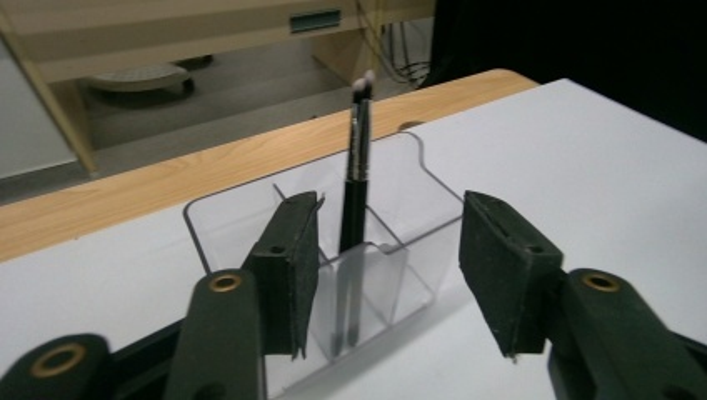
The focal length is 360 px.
I want the one farther from the camera, the holder @ (417, 192) or the spot at pixel (217, 205). Tell me briefly. the holder @ (417, 192)
i need the depth for the brushes @ (357, 167)
Roughly is fine. Tell me briefly. About 18 cm from the camera.
What distance separates the spot at pixel (102, 172) from the camera? Roughly is fine. Answer in a sentence. It's roughly 128 cm from the lens.
